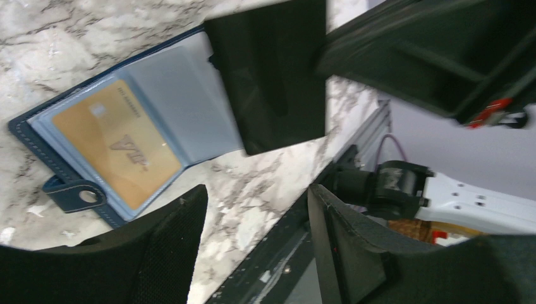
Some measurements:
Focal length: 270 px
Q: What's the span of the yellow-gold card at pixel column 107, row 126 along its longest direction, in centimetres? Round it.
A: 8 cm
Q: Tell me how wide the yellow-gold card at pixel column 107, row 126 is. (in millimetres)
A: 54 mm
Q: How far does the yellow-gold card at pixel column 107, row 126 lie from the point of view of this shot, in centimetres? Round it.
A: 19 cm
